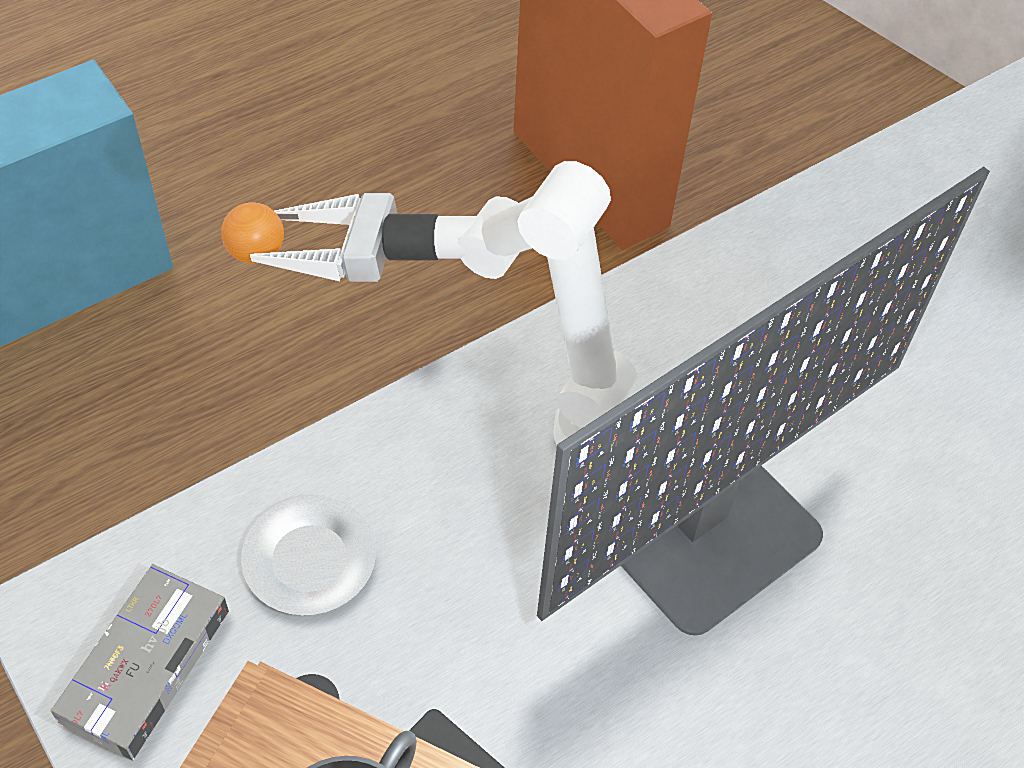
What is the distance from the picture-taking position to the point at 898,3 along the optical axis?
3.193m

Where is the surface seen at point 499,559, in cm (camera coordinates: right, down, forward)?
(-1.4, 20.0, 156.4)

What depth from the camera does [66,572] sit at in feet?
5.036

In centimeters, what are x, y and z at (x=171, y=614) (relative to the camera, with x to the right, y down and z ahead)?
(-36.5, 24.7, 147.0)

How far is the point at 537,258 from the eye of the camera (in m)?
2.851

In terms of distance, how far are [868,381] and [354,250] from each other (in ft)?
2.019

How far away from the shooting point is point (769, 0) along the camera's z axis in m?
3.344

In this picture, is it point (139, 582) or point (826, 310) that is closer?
point (826, 310)

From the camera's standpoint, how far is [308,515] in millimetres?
1577

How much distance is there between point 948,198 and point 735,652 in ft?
1.784

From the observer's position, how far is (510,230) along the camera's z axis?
148.6 centimetres

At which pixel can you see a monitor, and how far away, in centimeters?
[736,430], 136.5 centimeters

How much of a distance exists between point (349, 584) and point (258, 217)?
0.467m

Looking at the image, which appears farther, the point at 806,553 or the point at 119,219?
the point at 119,219

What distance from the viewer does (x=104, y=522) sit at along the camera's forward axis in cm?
246.3

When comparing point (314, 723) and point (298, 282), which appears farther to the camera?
point (298, 282)

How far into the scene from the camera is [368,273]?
1.638 m

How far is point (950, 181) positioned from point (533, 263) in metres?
1.080
